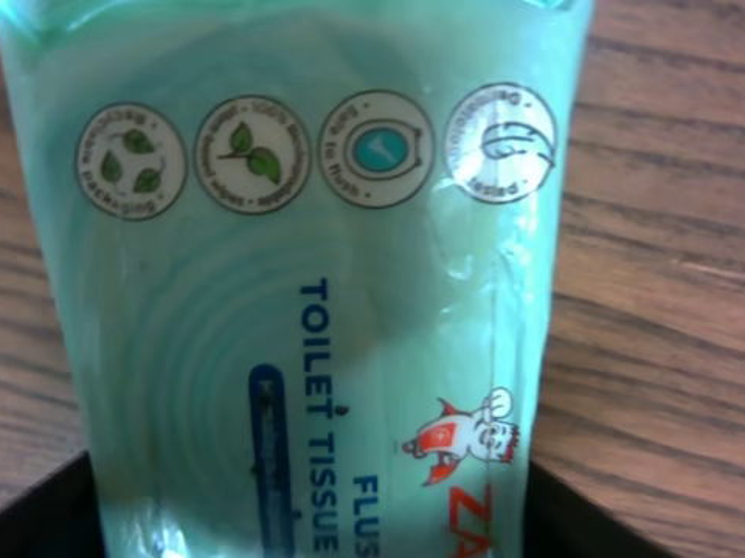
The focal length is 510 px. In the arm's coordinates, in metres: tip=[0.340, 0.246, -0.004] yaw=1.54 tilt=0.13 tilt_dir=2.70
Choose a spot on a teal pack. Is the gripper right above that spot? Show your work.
Teal pack: at (295, 152)
Going straight down, the gripper lands at: (308, 452)
Error right in the image: about -0.003 m
Error up in the image: about 0.057 m
Image right, in the arm's axes = (cos(yaw), sin(yaw)) = (cos(1.54), sin(1.54)) = (0.031, 1.000)
Image up, in the arm's axes = (-sin(yaw), cos(yaw)) = (-1.000, 0.031)
Move = error right * image right + error up * image up = -0.003 * (0.031, 1.000) + 0.057 * (-1.000, 0.031) = (-0.057, -0.001) m
Target = tip + move = (0.340, 0.246) + (-0.057, -0.001) = (0.283, 0.245) m
Distance to move = sqrt((-0.057)^2 + (-0.001)^2) = 0.057 m
Lined up (within 0.02 m)? 0.057 >= 0.02, so no
